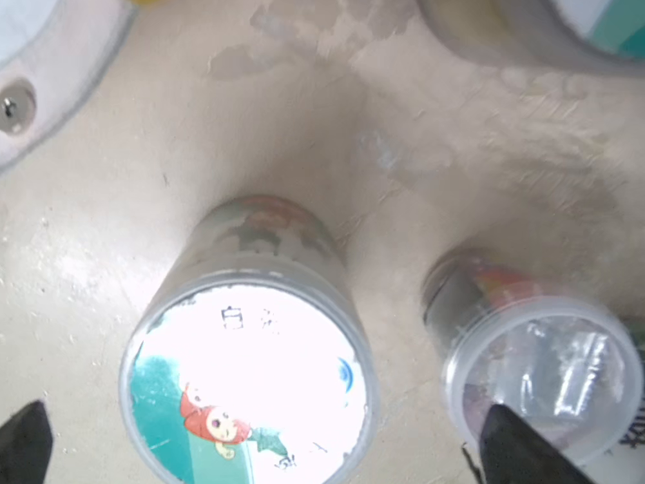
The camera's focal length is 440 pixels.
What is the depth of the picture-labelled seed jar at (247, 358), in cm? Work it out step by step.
Real size ≈ 8.0 cm
Edge pixels: (120, 400), (359, 322)
Apparent size = sqrt((359 - 120)^2 + (400 - 322)^2) = 251 px
Depth = focal length * real size / apparent size = 440 * 8.0 / 251 = 14.0 cm
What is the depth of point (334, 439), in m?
0.142
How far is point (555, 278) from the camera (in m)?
0.216
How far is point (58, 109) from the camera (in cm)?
12.5
